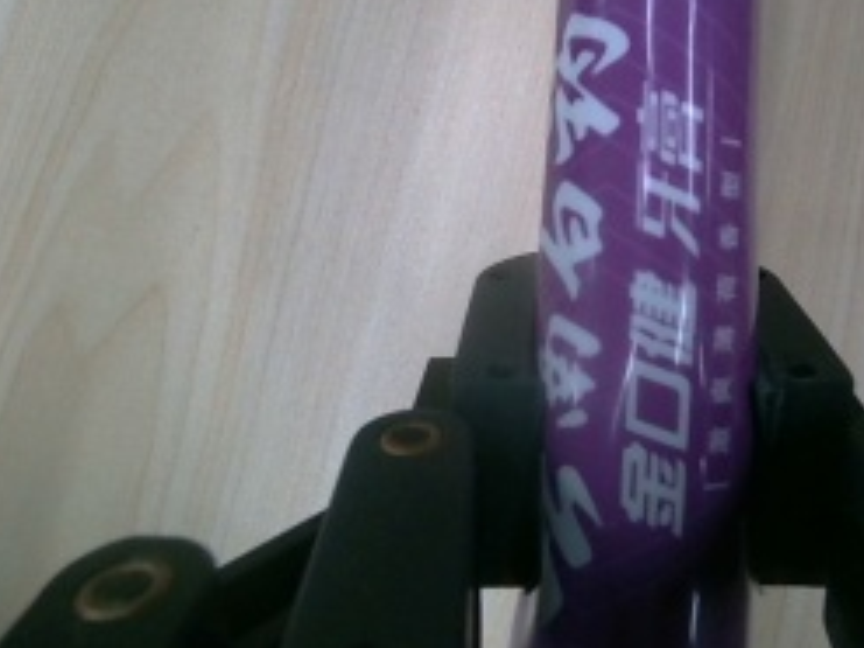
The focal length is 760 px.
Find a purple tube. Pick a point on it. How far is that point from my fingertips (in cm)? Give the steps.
Where the fingertips would meet: pixel (614, 320), depth ≈ 11.4 cm
Purple tube: pixel (645, 239), depth ≈ 7.6 cm
Ahead = object depth - fingertip depth = 7.6 - 11.4 = -3.8 cm
Right of the fingertips ≈ 0.0 cm
Down from the fingertips ≈ -1.0 cm
Distance = √(ahead² + right² + down²) = √((-3.8)² + 0.0² + (-1.0)²) = 3.9 cm
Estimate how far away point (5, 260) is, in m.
0.173
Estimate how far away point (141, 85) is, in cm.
17.7
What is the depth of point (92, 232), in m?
0.173
